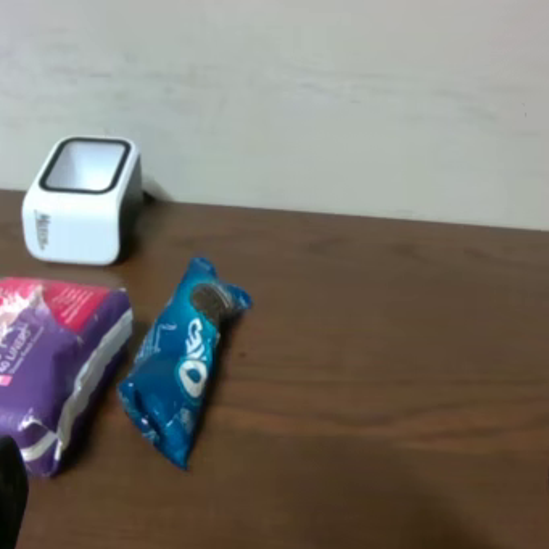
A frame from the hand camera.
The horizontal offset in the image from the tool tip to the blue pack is 6.8 centimetres to the left.
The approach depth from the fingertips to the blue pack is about 17.9 centimetres.
